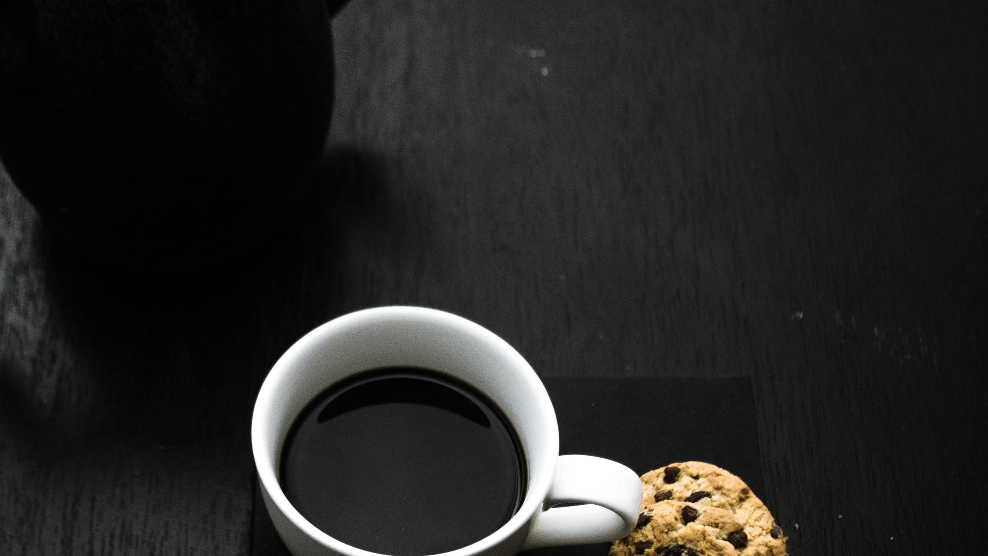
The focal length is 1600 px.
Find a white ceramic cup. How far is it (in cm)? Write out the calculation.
Location: (483, 368)
Opposite edges: (262, 387), (629, 530)
Size in pixels = sqrt((629 - 262)**2 + (530 - 387)**2) = 394 px
True size ~ 11.8 cm
Distance = focal length * true size / size in pixels = 1600 * 11.8 / 394 = 47.9 cm
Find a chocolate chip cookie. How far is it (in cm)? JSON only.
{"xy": [698, 550], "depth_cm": 50.5}
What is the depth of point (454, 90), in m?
0.661
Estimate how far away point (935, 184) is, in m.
0.639
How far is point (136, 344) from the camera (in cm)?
60.4
